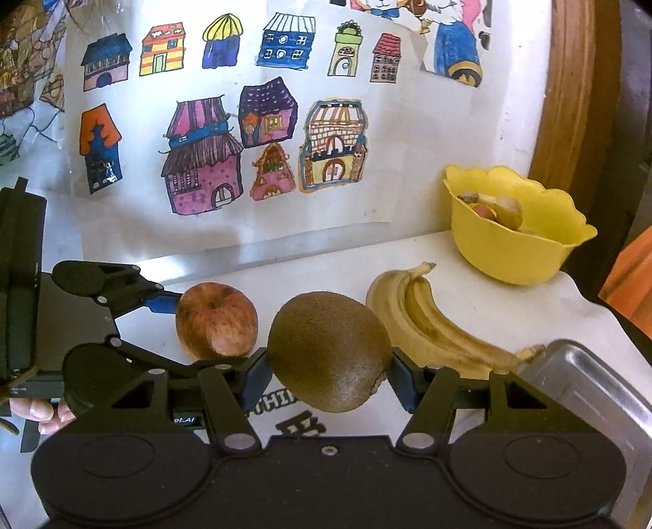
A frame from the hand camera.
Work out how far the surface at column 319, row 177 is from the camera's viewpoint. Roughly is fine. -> 32 centimetres
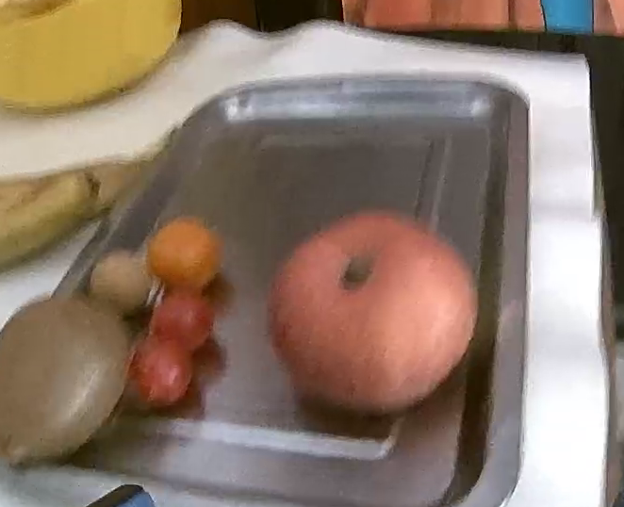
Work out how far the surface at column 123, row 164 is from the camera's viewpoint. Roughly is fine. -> 39 centimetres
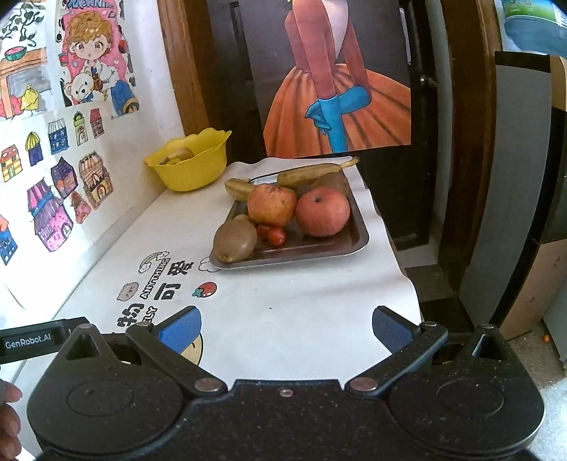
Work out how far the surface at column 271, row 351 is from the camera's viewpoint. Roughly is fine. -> 23 centimetres
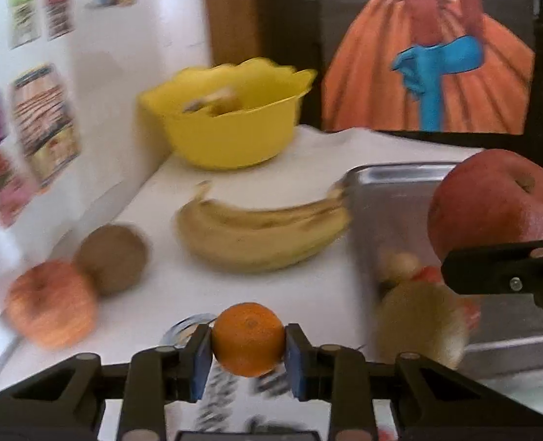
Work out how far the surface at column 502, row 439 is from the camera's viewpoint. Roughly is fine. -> 5 centimetres
